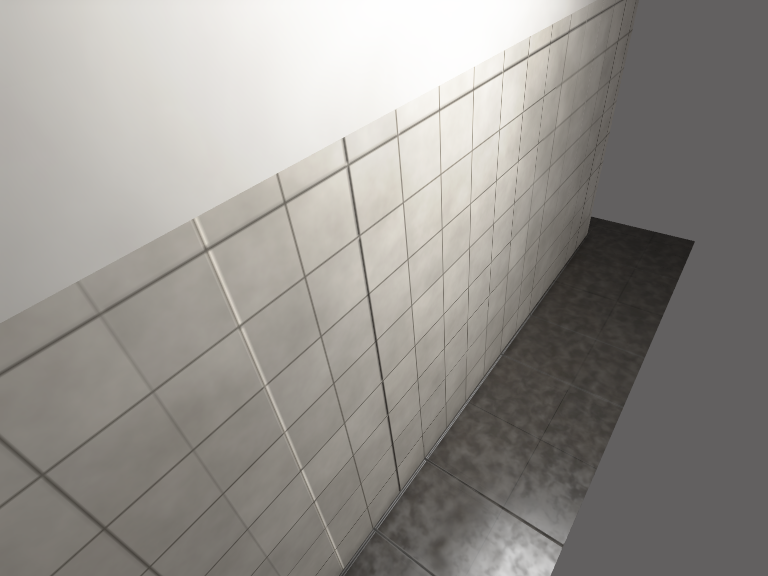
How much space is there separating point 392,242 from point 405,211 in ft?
0.244

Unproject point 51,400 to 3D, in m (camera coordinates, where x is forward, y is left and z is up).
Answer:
(0.522, 0.388, -0.131)

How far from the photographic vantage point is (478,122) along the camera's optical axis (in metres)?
1.119

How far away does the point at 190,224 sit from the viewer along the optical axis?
0.588m

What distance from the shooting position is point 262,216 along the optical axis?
26.71 inches

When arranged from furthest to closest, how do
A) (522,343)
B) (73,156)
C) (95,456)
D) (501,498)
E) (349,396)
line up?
(522,343), (501,498), (349,396), (95,456), (73,156)

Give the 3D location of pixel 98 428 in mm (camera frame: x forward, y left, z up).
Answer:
(581, 371, -182)

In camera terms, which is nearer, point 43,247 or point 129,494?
point 43,247

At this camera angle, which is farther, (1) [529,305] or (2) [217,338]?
(1) [529,305]

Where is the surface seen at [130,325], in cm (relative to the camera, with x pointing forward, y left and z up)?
(56.9, 32.2, -4.8)

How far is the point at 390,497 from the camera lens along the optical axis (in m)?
1.496

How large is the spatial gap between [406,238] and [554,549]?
42.42 inches

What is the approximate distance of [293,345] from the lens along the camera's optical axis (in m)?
0.837

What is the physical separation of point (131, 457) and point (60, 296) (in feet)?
0.891

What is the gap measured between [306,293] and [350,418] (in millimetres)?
425

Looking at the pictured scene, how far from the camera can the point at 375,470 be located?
4.347ft

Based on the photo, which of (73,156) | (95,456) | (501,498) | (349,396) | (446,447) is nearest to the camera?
(73,156)

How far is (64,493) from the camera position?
573 mm

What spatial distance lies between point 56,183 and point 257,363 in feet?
1.361

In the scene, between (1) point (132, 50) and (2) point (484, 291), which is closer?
(1) point (132, 50)

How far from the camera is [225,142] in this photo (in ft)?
1.933

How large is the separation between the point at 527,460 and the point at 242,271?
132.5 cm

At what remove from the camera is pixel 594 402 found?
5.718ft
